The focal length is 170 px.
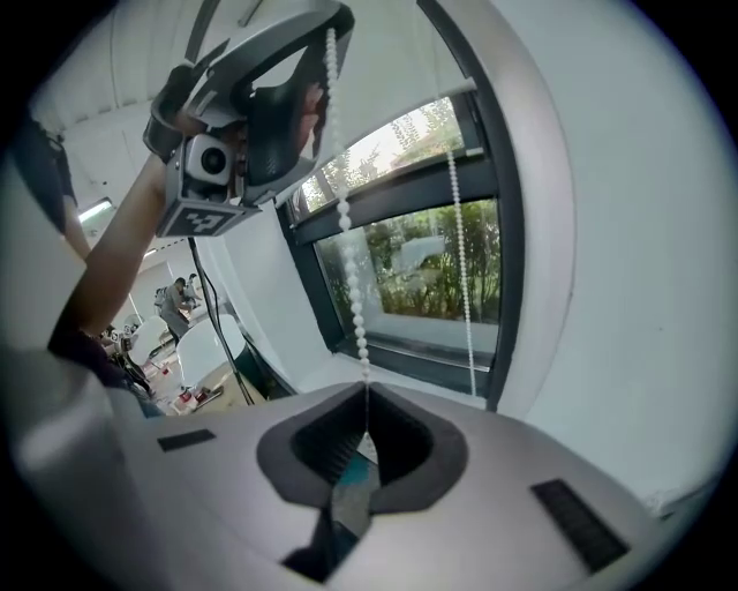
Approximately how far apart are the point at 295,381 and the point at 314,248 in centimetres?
63.4

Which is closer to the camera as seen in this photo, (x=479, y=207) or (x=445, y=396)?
(x=479, y=207)

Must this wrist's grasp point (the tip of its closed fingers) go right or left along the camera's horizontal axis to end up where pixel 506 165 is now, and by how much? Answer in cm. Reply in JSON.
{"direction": "right", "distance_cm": 22.2}

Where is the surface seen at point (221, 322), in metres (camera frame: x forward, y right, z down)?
(1.487, -1.568, 0.264)

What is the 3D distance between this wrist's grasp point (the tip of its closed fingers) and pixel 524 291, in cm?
32.9

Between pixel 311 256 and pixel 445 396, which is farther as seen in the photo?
pixel 311 256

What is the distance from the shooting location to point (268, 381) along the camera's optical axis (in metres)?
1.34

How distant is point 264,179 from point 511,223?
0.34 meters

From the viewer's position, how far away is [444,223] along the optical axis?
0.53 meters

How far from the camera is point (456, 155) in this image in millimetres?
258

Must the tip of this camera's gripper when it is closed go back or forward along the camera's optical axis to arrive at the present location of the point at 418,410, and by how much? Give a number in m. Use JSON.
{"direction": "back", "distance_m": 0.037}

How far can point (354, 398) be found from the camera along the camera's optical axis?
0.09 metres

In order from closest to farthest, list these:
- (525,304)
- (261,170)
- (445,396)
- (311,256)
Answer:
(261,170)
(525,304)
(445,396)
(311,256)

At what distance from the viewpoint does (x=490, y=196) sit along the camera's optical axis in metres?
0.28

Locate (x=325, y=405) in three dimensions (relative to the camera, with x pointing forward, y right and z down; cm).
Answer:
(7.5, -2.2, 5.2)

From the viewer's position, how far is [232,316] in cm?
157.8

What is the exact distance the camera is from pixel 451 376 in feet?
1.83

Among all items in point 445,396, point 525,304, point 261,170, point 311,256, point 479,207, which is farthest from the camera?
point 311,256

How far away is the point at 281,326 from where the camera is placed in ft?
2.27

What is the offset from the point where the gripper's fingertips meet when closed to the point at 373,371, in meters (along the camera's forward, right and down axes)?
(0.621, 0.014, 0.270)

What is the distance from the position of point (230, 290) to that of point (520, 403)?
174.5 centimetres

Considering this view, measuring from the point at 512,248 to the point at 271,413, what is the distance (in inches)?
14.47

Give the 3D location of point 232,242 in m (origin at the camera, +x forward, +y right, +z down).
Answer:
(0.524, -0.511, -0.201)

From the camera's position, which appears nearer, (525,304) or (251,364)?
(525,304)

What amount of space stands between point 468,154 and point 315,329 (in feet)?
2.74

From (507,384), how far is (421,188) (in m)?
0.52

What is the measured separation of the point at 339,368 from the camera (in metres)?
0.79
